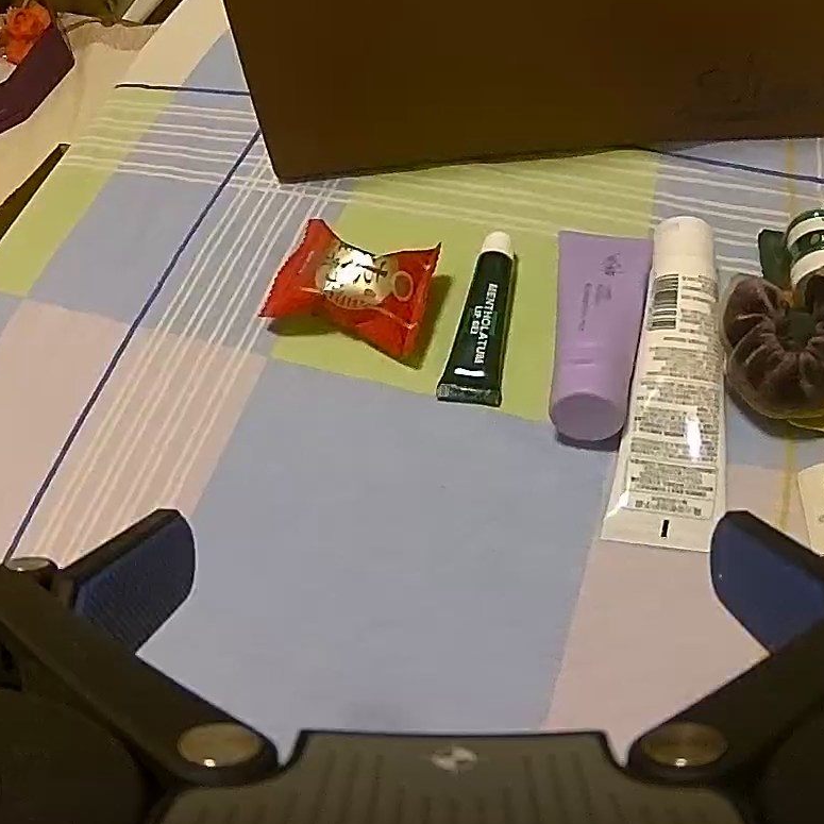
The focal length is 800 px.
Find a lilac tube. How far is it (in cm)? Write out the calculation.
Pixel: (594, 339)
Opposite edges: (555, 337), (637, 345)
Size in the image = sqrt((637 - 555)^2 + (345 - 337)^2) = 82 px
Physical size: about 3.2 cm
Depth = focal length * physical size / size in the image = 800 * 3.2 / 82 = 31.2 cm
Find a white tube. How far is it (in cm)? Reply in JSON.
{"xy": [672, 382], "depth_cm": 29.6}
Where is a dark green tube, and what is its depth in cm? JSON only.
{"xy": [481, 328], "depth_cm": 32.7}
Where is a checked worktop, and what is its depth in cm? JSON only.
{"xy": [364, 499], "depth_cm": 29.2}
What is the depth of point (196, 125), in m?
0.426
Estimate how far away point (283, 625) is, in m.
0.263
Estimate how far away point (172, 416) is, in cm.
31.7
